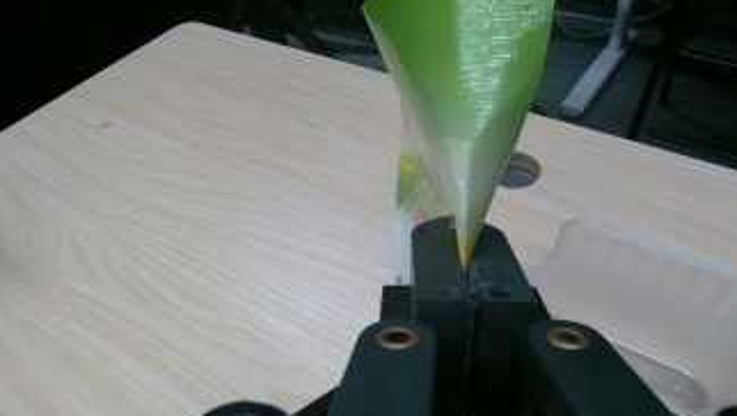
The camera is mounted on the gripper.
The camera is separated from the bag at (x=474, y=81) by 9.3 centimetres.
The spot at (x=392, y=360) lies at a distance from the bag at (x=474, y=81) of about 5.4 centimetres.
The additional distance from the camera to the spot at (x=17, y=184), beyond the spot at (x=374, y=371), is 47.8 centimetres.
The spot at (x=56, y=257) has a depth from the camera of 46.1 centimetres.
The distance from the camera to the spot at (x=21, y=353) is 39.5 centimetres.
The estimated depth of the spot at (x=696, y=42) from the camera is 90.8 centimetres.
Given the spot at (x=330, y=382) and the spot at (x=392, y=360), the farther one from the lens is the spot at (x=330, y=382).
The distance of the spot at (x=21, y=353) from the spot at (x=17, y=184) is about 22.2 centimetres.
